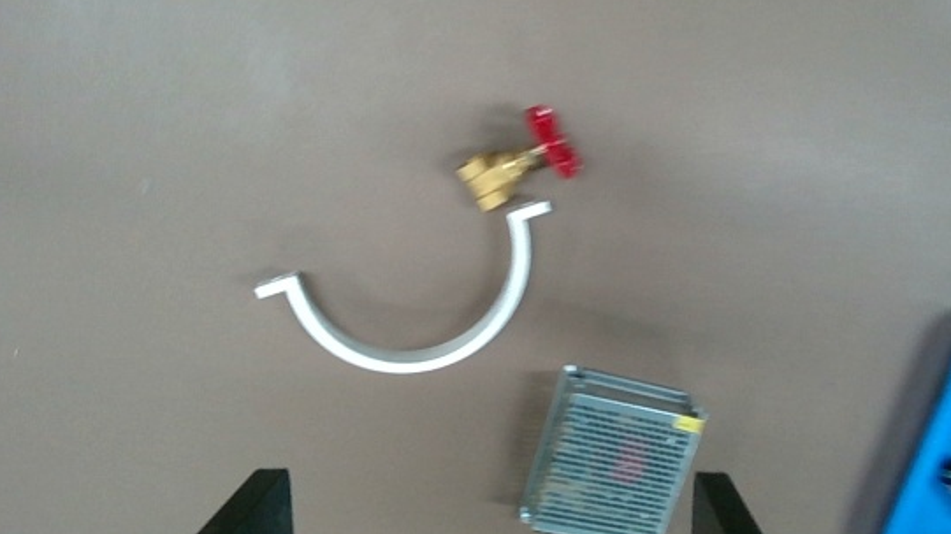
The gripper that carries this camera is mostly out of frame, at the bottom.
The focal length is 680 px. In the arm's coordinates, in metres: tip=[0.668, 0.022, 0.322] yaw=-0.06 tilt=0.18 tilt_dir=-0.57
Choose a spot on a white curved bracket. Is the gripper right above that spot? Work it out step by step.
White curved bracket: at (331, 339)
Spot straight below the gripper: (449, 262)
Offset right in the image ≈ -0.081 m
Offset up in the image ≈ -0.046 m
Image right, in the arm's axes = (cos(yaw), sin(yaw)) = (cos(-0.06), sin(-0.06)) = (0.998, -0.060)
Image up, in the arm's axes = (-sin(yaw), cos(yaw)) = (0.060, 0.998)
Move = offset right × image right + offset up × image up = -0.081 × (0.998, -0.060) + (-0.046) × (0.060, 0.998) = (-0.084, -0.041) m
Target = tip + move = (0.668, 0.022) + (-0.084, -0.041) = (0.584, -0.019) m
Distance to move = √((-0.084)² + (-0.041)²) = 0.093 m
Lined up (within 0.02 m)? 0.093 ≥ 0.02, so no
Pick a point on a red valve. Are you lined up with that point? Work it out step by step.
Red valve: at (554, 146)
Spot straight below the gripper: (449, 262)
Offset right in the image ≈ 0.067 m
Offset up in the image ≈ 0.080 m
Image right, in the arm's axes = (cos(yaw), sin(yaw)) = (cos(-0.06), sin(-0.06)) = (0.998, -0.060)
Image up, in the arm's axes = (-sin(yaw), cos(yaw)) = (0.060, 0.998)
Move = offset right × image right + offset up × image up = 0.067 × (0.998, -0.060) + 0.080 × (0.060, 0.998) = (0.072, 0.076) m
Target = tip + move = (0.668, 0.022) + (0.072, 0.076) = (0.740, 0.098) m
Distance to move = √(0.072² + 0.076²) = 0.105 m
Lined up (within 0.02 m)? 0.105 ≥ 0.02, so no
